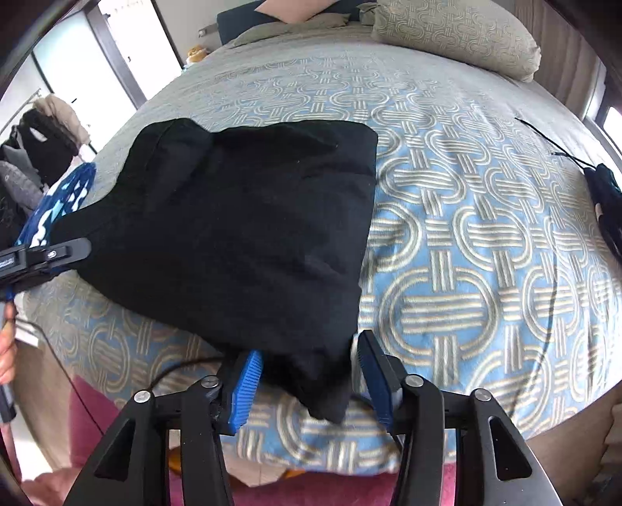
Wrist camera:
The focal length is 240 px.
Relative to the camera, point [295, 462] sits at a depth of 132 mm.
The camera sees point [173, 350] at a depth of 180 mm.
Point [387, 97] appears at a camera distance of 318 mm.
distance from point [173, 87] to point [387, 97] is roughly 972 mm
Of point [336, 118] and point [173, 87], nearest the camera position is point [336, 118].
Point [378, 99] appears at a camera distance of 315 mm.
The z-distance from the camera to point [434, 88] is 336 mm.
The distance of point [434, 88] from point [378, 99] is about 163 mm.
